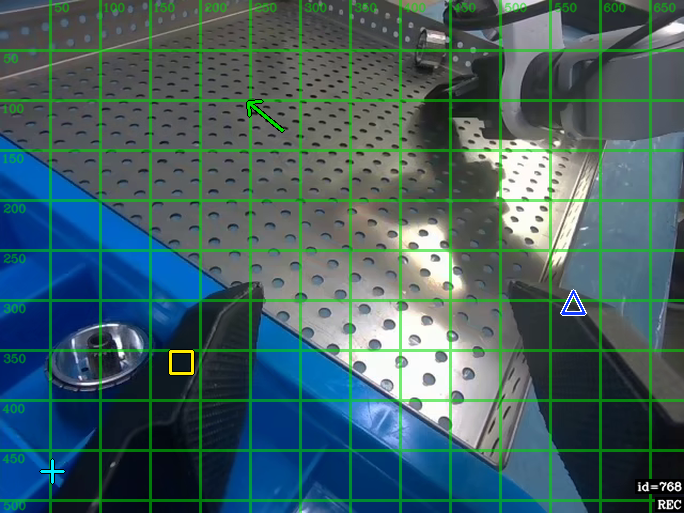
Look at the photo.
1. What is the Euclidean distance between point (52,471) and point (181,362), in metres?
0.08 metres
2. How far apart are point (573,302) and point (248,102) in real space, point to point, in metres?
0.32 metres
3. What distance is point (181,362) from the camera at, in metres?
0.07 metres
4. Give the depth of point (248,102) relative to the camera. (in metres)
0.34 metres
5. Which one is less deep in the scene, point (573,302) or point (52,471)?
point (573,302)
